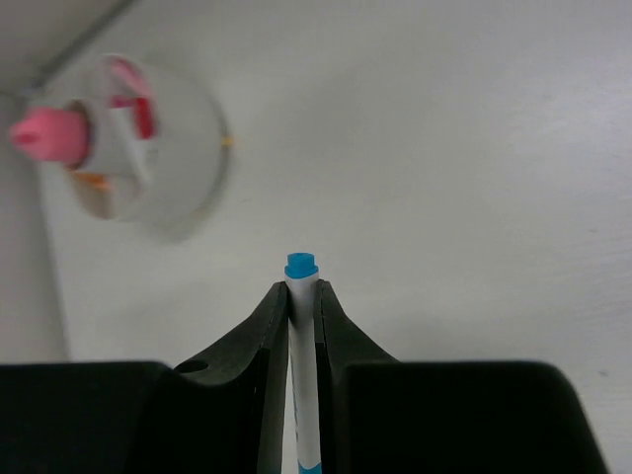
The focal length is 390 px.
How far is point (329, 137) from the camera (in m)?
0.33
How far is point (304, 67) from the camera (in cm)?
33.4
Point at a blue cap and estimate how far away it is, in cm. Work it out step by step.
Position in the image: (301, 267)
Opposite edges: (286, 266), (316, 266)
Size in the image = 316 - 286 = 30 px
Real size ≈ 1.1 cm
Distance = focal length * real size / size in the image = 390 * 1.1 / 30 = 14.3 cm
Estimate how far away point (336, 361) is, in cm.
7.5
